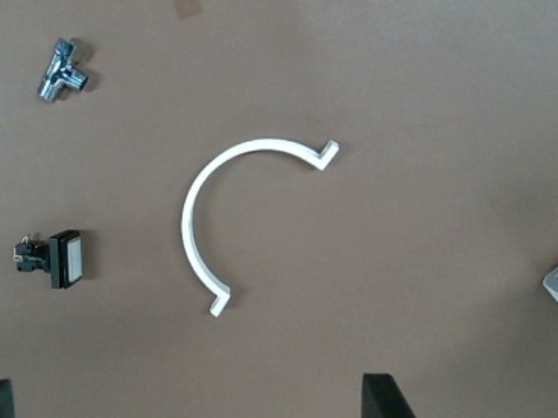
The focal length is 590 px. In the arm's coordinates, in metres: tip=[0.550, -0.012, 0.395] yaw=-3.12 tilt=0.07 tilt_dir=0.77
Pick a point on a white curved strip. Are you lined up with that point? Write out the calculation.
White curved strip: at (189, 222)
Spot straight below the gripper: (239, 174)
Error right in the image ≈ -0.048 m
Error up in the image ≈ -0.043 m
Image right, in the arm's axes = (cos(yaw), sin(yaw)) = (cos(-3.12), sin(-3.12)) = (-1.000, -0.022)
Image up, in the arm's axes = (-sin(yaw), cos(yaw)) = (0.022, -1.000)
Move = error right × image right + error up × image up = -0.048 × (-1.000, -0.022) + (-0.043) × (0.022, -1.000) = (0.047, 0.044) m
New position = tip + move = (0.550, -0.012) + (0.047, 0.044) = (0.597, 0.032) m
Distance to move = √(0.047² + 0.044²) = 0.064 m
Lined up (within 0.02 m)? 0.064 ≥ 0.02, so no
